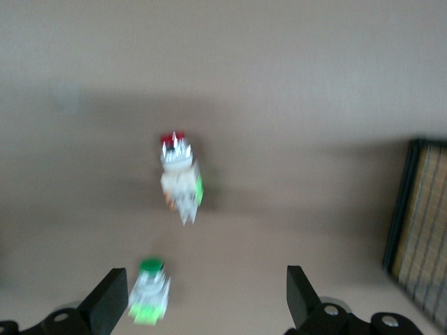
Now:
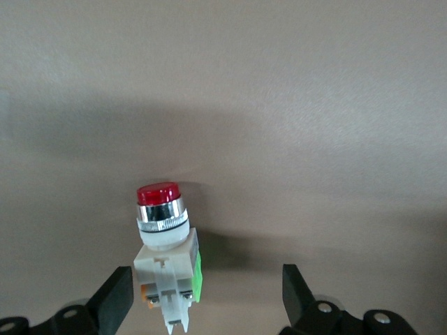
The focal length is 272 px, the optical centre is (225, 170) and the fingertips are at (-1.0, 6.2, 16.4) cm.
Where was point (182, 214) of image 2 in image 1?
[188, 151]
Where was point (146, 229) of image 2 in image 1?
[165, 161]
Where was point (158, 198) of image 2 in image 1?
[172, 141]
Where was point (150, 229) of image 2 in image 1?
[168, 161]
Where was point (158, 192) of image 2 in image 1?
[172, 135]
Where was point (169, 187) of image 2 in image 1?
[178, 134]
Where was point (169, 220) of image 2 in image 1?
[179, 155]
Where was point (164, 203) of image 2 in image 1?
[176, 144]
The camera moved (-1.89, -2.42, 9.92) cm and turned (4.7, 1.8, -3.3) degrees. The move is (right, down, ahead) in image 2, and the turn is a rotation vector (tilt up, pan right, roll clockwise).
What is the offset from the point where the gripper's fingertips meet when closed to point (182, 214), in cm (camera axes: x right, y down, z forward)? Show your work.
Match in image 1: (188, 151)
Lens distortion: small
With the camera's turn undone = (188, 151) rotated by (-4.7, -1.8, 3.3) degrees = (180, 171)
Disparity in y = 171 − 214 = -43 px
Pixels from centre = 171 − 170 = 1 px
Depth = (focal length × move down − pixels from centre × move ahead) ÷ disparity = (272 × (-2.42) − 1 × 9.92) ÷ (-43) = (-658.24 − 9.92) ÷ (-43) = -668.16 ÷ (-43) = 15.5 cm
Right of the camera = (x − centre x) × depth ÷ focal length = (182 − 225) × 15.5 ÷ 272 = -2.5 cm
Down from the camera = (y − centre y) × depth ÷ focal length = (214 − 170) × 15.5 ÷ 272 = 2.5 cm
Offset = (right, down, depth) − fingertips = (-2.5, 2.5, 15.5) − (-1.0, 6.2, 16.4) = (-1.5, -3.7, -0.9) cm
If I closed now, would that point be between the fingertips? no
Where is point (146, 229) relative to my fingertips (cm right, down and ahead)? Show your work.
Match in image 1: (165, 161)
Lens distortion: small
With the camera's turn undone = (165, 161) rotated by (-4.7, -1.8, 3.3) degrees = (156, 180)
Disparity in y = 180 − 229 = -49 px
Pixels from centre = 180 − 170 = 10 px
Depth = (focal length × move down − pixels from centre × move ahead) ÷ disparity = (272 × (-2.42) − 10 × 9.92) ÷ (-49) = (-658.24 − 99.2) ÷ (-49) = -757.44 ÷ (-49) = 15.5 cm
Right of the camera = (x − centre x) × depth ÷ focal length = (146 − 225) × 15.5 ÷ 272 = -4.5 cm
Down from the camera = (y − centre y) × depth ÷ focal length = (229 − 170) × 15.5 ÷ 272 = 3.4 cm
Offset = (right, down, depth) − fingertips = (-4.5, 3.4, 15.5) − (-1.0, 6.2, 16.4) = (-3.5, -2.8, -0.9) cm
If I closed now, would that point be between the fingertips? no
